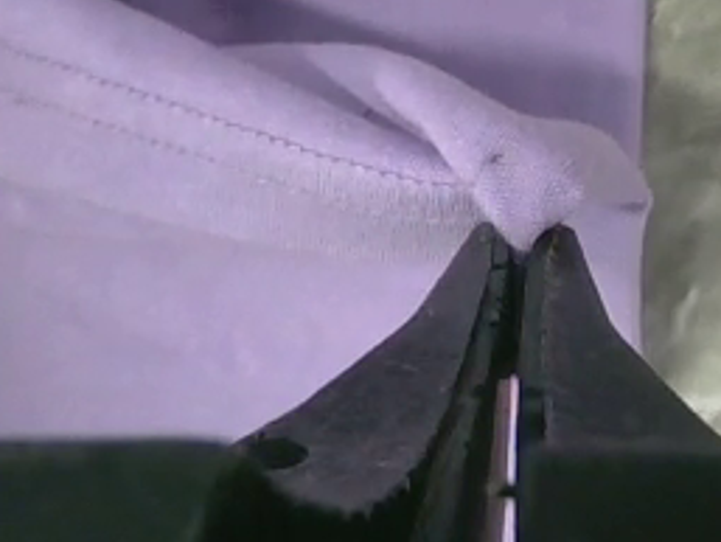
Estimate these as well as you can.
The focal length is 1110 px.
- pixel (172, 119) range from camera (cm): 17.2
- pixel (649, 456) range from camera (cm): 3.4
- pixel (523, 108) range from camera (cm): 21.1
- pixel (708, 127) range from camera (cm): 20.9
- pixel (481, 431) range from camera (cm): 8.3
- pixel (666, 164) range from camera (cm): 21.4
